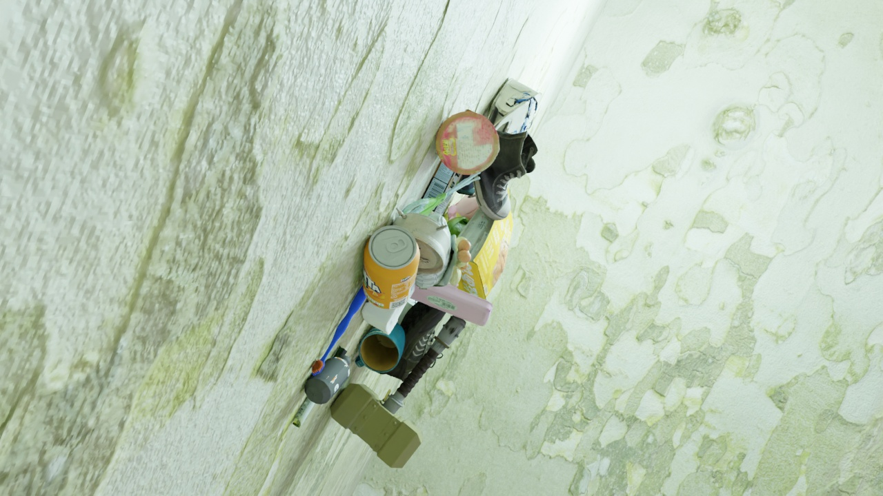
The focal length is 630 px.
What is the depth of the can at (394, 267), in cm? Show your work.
Edges: (391, 225), (391, 309)
Physical size ≈ 12.3 cm
Size in the image = 309 - 225 = 84 px
Depth = focal length × physical size / size in the image = 630 × 12.3 / 84 = 92.2 cm
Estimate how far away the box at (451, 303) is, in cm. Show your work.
Edges: (415, 286), (489, 317)
Physical size ≈ 17.1 cm
Size in the image = √((489 - 415)² + (317 - 286)²) = 80 px
Depth = focal length × physical size / size in the image = 630 × 17.1 / 80 = 134.7 cm
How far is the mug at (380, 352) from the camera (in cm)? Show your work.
Edges: (379, 329), (379, 373)
Physical size ≈ 8.9 cm
Size in the image = 373 - 329 = 44 px
Depth = focal length × physical size / size in the image = 630 × 8.9 / 44 = 127.4 cm
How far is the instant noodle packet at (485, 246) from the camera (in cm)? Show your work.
Edges: (481, 205), (461, 289)
Physical size ≈ 19.3 cm
Size in the image = √((481 - 461)² + (289 - 205)²) = 86 px
Depth = focal length × physical size / size in the image = 630 × 19.3 / 86 = 141.4 cm
